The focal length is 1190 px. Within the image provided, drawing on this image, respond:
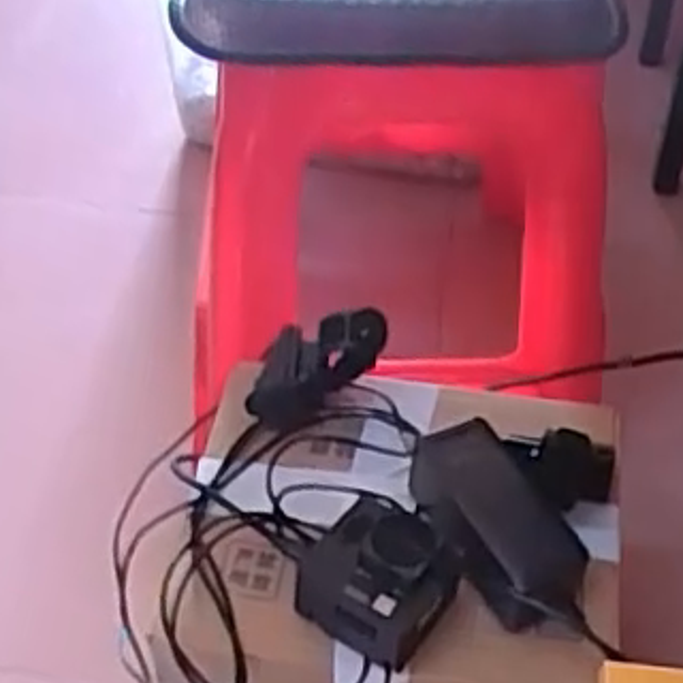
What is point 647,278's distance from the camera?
1513 mm

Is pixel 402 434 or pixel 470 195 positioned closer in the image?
pixel 402 434

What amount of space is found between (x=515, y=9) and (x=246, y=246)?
360mm

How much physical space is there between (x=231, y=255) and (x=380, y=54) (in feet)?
0.947

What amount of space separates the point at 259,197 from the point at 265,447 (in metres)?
0.292

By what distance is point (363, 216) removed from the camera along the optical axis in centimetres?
158.9

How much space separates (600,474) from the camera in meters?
0.783

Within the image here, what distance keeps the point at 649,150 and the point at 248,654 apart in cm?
105.0

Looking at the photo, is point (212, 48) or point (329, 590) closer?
point (329, 590)

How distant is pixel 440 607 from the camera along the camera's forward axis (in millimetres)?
702

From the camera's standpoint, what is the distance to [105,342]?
1.496 m

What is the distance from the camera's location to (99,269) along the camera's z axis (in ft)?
4.945

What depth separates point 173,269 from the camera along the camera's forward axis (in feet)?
4.838

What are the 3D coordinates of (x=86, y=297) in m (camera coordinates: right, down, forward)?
(-0.312, -0.054, 1.503)

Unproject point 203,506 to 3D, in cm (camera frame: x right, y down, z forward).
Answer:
(-8.7, 10.6, 77.7)

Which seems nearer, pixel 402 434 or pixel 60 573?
pixel 402 434

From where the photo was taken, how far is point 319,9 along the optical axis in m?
0.843

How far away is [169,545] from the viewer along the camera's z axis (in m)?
0.781

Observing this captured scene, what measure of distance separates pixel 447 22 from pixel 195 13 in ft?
0.597

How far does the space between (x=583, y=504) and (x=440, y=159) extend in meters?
0.787

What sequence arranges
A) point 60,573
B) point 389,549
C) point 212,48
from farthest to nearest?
point 60,573, point 212,48, point 389,549

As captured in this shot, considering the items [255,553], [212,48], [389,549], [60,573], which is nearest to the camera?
[389,549]

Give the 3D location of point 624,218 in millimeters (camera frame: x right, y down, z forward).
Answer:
(367, -159, 1520)
